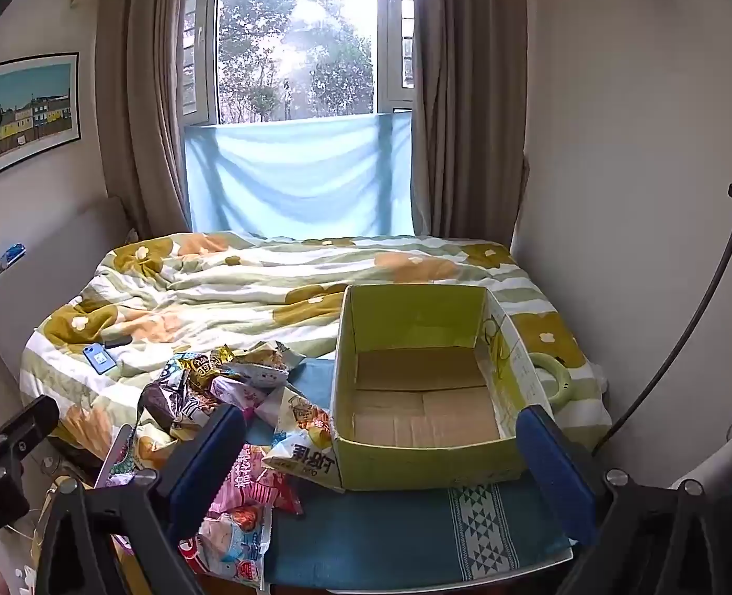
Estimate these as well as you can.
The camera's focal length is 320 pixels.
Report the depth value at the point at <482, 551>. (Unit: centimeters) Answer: Approx. 27.0 centimetres
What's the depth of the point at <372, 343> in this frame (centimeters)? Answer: Approx. 57.3 centimetres
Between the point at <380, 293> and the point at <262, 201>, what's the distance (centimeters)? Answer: Approx. 132.1 centimetres
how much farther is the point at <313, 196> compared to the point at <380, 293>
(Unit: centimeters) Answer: Approx. 108.4 centimetres
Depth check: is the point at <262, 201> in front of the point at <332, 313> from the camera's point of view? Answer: No
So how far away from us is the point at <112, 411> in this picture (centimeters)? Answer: Approx. 66.2 centimetres
